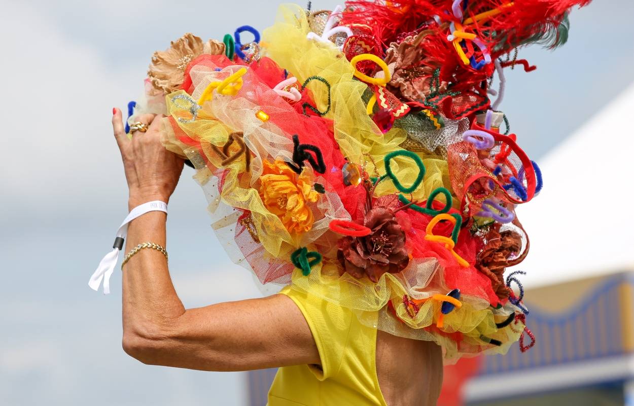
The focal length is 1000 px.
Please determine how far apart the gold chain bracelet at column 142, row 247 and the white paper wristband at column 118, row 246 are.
Around 7 centimetres, point to point.
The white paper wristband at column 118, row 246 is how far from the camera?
That's 136 centimetres.
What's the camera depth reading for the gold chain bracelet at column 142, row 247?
131 centimetres.
